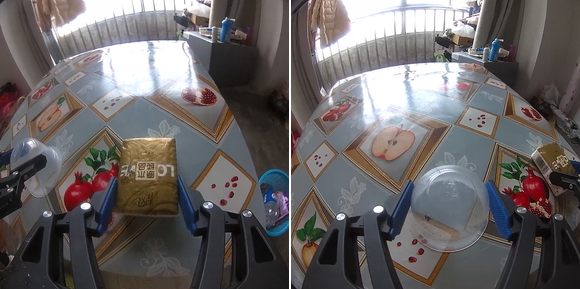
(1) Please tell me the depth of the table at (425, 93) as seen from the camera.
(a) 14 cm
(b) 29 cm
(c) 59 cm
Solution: (b)
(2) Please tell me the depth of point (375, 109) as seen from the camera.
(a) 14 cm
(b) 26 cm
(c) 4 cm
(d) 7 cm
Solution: (b)
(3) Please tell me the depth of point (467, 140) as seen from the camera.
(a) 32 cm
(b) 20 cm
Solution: (b)
